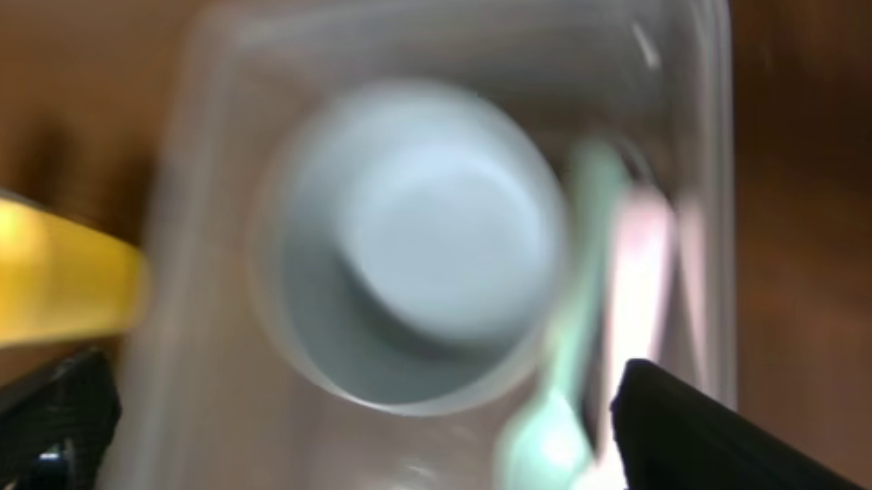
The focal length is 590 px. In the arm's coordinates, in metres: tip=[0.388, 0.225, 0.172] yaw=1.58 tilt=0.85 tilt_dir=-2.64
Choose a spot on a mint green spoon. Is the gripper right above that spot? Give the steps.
Mint green spoon: pixel (545, 444)
Where the gripper would land: (553, 383)
Error right in the image ≈ -0.006 m
Error up in the image ≈ -0.023 m
Image right, in the arm's axes = (cos(yaw), sin(yaw)) = (cos(1.58), sin(1.58)) = (-0.009, 1.000)
Image up, in the arm's axes = (-sin(yaw), cos(yaw)) = (-1.000, -0.009)
Move = error right × image right + error up × image up = -0.006 × (-0.009, 1.000) + (-0.023) × (-1.000, -0.009) = (0.023, -0.006) m
Target = tip + move = (0.388, 0.225) + (0.023, -0.006) = (0.411, 0.219) m
Distance to move = √(0.023² + (-0.006)²) = 0.024 m
Lined up (within 0.02 m)? 0.024 ≥ 0.02, so no
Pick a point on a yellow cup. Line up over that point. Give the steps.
Yellow cup: pixel (35, 287)
Where the gripper would land: (553, 383)
Error right in the image ≈ -0.239 m
Error up in the image ≈ 0.044 m
Image right, in the arm's axes = (cos(yaw), sin(yaw)) = (cos(1.58), sin(1.58)) = (-0.009, 1.000)
Image up, in the arm's axes = (-sin(yaw), cos(yaw)) = (-1.000, -0.009)
Move = error right × image right + error up × image up = -0.239 × (-0.009, 1.000) + 0.044 × (-1.000, -0.009) = (-0.042, -0.239) m
Target = tip + move = (0.388, 0.225) + (-0.042, -0.239) = (0.346, -0.014) m
Distance to move = √((-0.042)² + (-0.239)²) = 0.243 m
Lined up before moving (within 0.02 m)? 0.243 ≥ 0.02, so no
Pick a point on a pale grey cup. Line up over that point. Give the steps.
Pale grey cup: pixel (408, 263)
Where the gripper would land: (553, 383)
Error right in the image ≈ -0.062 m
Error up in the image ≈ 0.054 m
Image right, in the arm's axes = (cos(yaw), sin(yaw)) = (cos(1.58), sin(1.58)) = (-0.009, 1.000)
Image up, in the arm's axes = (-sin(yaw), cos(yaw)) = (-1.000, -0.009)
Move = error right × image right + error up × image up = -0.062 × (-0.009, 1.000) + 0.054 × (-1.000, -0.009) = (-0.053, -0.062) m
Target = tip + move = (0.388, 0.225) + (-0.053, -0.062) = (0.335, 0.163) m
Distance to move = √((-0.053)² + (-0.062)²) = 0.082 m
Lined up before moving (within 0.02 m)? 0.082 ≥ 0.02, so no
